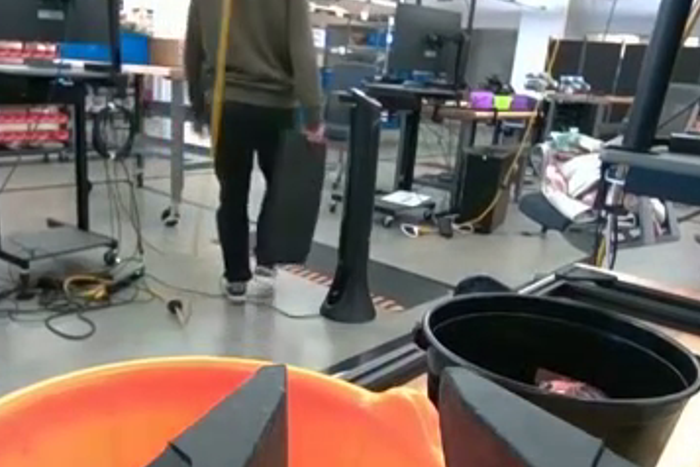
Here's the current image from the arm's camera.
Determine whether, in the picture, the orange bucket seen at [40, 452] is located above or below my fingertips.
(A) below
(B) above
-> A
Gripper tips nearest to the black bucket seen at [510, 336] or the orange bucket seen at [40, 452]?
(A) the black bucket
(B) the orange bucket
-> B
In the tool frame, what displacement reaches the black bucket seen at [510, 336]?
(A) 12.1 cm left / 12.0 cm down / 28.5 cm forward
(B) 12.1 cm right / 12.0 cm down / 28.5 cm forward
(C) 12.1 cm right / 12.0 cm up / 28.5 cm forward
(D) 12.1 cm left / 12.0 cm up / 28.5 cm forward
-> B
